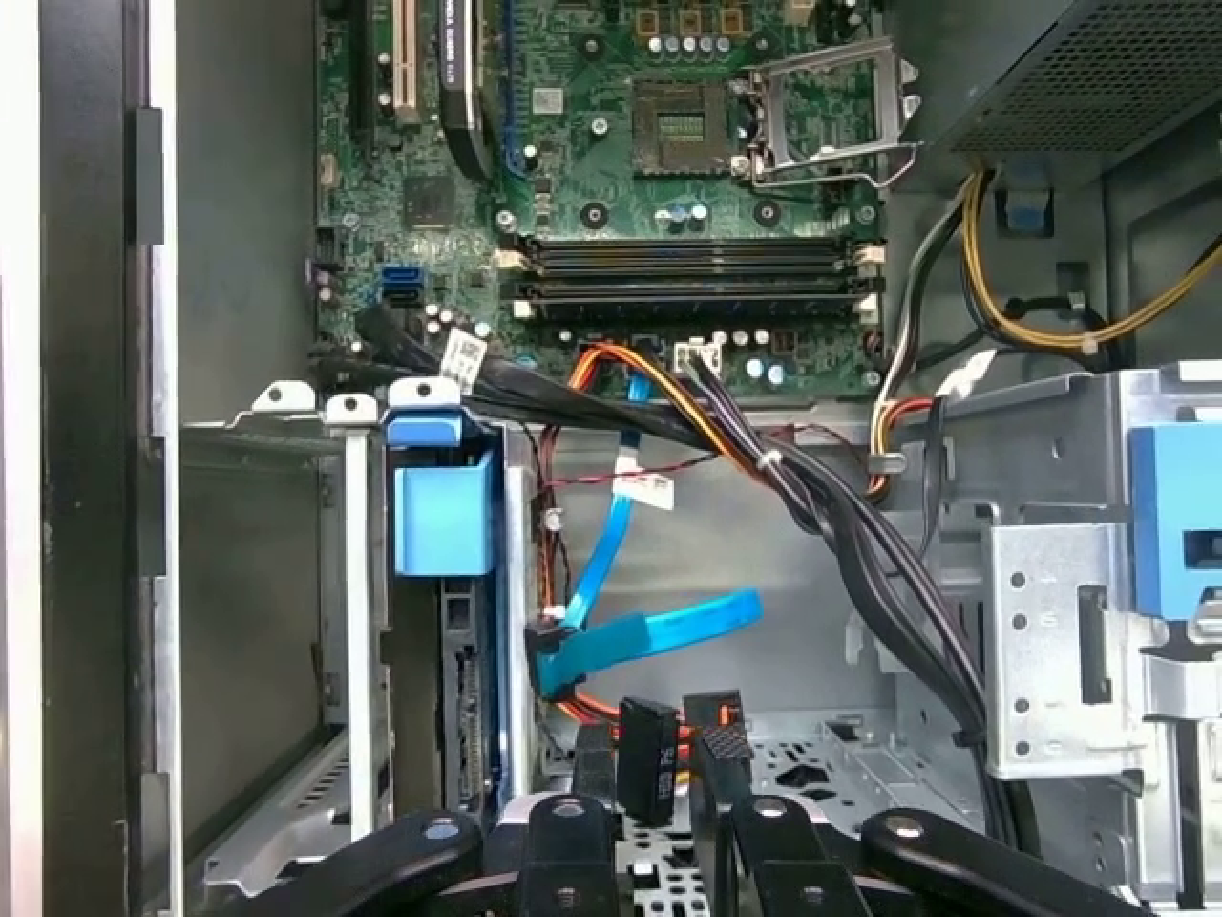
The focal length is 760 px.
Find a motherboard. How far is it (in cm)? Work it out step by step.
Pixel: (554, 176)
Edge pixels: (317, 200), (879, 200)
Span in pixels = 879 − 317 = 562 px
True span ≈ 24.2 cm
Depth = focal length × true span ÷ span in pixels = 760 × 24.2 ÷ 562 = 32.7 cm
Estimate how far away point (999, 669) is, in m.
0.18
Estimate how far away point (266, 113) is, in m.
0.28
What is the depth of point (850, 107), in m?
0.33
